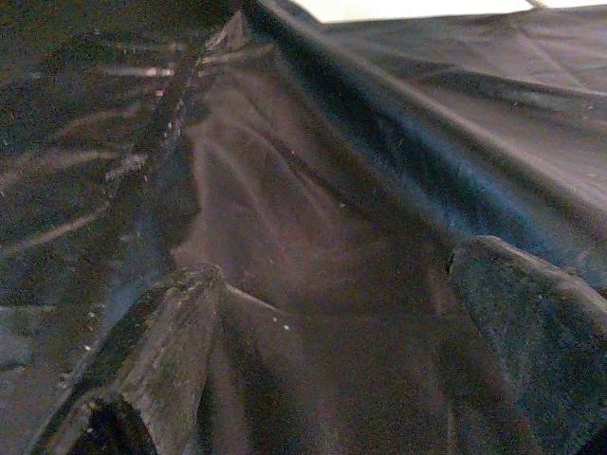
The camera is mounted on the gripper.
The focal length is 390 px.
[request] Length of the straight line joining the spot at x=229, y=269 and the spot at x=41, y=348? Answer in centimeters.
[reply] 5.9 cm
[request] The spot at x=315, y=179 is how far from the camera? Answer in centimeters.
[reply] 19.6 cm
[request] How far away does the spot at x=264, y=305 sit from the point where this was shot? Answer in centimeters.
[reply] 12.7 cm
